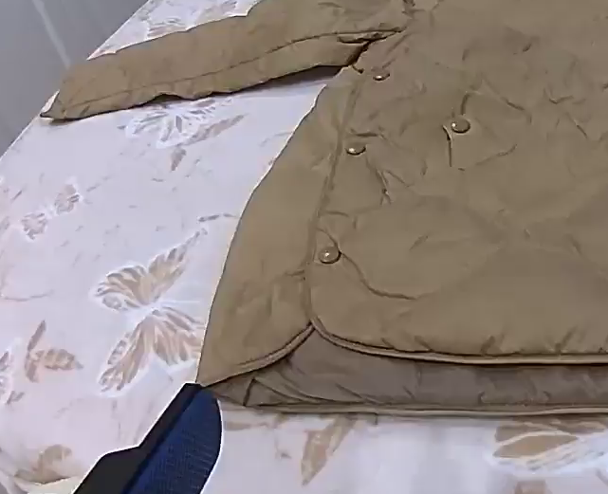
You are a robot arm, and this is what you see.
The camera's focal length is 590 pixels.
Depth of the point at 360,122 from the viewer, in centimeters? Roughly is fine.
approximately 42 cm
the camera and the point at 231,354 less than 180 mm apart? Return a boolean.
false
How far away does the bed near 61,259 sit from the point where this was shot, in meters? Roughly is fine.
approximately 0.46 m
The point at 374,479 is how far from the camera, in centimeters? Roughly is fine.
approximately 28 cm
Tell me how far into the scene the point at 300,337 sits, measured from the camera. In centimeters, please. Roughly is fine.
approximately 32 cm
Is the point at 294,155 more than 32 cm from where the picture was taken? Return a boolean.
true
